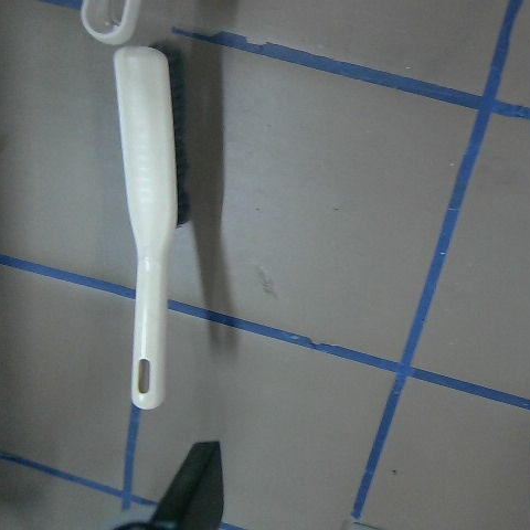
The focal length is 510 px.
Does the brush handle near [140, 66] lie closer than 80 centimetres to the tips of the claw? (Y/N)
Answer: Y.
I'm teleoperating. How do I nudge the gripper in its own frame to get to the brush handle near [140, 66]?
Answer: Left 14.8 centimetres, up 17.3 centimetres, forward 21.6 centimetres.
